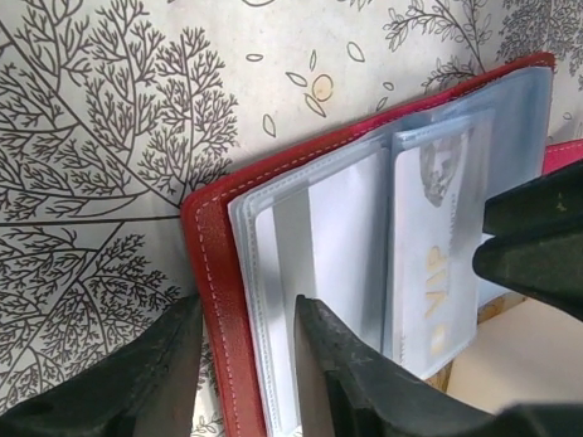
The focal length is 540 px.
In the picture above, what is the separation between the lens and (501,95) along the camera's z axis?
19.1 cm

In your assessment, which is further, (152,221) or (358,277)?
(358,277)

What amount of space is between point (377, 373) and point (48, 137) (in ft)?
0.263

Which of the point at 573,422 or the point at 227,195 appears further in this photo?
the point at 227,195

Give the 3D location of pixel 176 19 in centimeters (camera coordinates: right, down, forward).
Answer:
(-2.5, -4.3, 11.9)

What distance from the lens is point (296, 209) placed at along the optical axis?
0.148 metres

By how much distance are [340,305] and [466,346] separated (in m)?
0.097

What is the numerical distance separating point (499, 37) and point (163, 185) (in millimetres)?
129

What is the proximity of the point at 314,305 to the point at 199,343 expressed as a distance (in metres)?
0.031

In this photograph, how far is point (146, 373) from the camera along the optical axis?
3.41 inches

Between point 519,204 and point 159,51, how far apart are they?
0.139m

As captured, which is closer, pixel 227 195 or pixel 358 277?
pixel 227 195

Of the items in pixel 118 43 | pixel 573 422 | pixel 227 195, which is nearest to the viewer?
pixel 573 422

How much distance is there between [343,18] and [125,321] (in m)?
0.098

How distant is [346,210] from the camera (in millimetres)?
161

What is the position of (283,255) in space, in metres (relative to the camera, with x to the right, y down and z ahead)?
(-0.002, 0.010, 0.150)

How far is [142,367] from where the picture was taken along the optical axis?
8.9 cm

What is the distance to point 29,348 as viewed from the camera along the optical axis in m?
0.123

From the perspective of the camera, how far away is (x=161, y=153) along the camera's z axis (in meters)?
0.127

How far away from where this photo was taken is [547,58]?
0.686 ft

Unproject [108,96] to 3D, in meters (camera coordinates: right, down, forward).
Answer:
(-0.039, -0.026, 0.115)

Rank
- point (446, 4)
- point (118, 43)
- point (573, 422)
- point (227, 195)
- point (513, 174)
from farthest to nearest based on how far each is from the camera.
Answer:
1. point (513, 174)
2. point (446, 4)
3. point (227, 195)
4. point (118, 43)
5. point (573, 422)

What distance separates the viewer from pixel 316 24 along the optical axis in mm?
142
